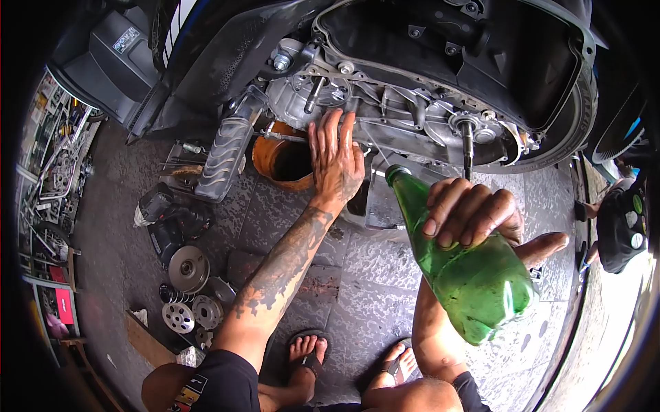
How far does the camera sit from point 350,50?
19.0 centimetres

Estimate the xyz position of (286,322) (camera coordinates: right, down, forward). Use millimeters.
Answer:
(-141, 309, 484)

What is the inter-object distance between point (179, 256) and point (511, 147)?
0.81 meters

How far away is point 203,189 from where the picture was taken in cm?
14.7

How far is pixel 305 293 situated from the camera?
1.556 feet

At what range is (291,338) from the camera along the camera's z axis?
472 mm

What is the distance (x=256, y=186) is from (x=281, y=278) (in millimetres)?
390

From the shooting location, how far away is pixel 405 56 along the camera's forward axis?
18.8 centimetres

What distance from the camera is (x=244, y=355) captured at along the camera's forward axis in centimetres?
17.5

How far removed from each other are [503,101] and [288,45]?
262mm

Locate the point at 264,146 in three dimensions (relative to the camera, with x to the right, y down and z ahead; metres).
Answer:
(-0.208, -0.160, 0.543)

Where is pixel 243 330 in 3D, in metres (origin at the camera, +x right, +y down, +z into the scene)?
(-0.117, 0.153, 0.205)

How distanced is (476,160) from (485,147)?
0.03 metres

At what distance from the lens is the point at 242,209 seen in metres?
0.56

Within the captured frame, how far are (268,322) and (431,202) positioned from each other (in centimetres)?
24.6

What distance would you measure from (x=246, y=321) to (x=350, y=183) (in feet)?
0.83

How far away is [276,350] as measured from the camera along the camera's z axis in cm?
45.4

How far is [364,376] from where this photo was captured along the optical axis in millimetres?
437
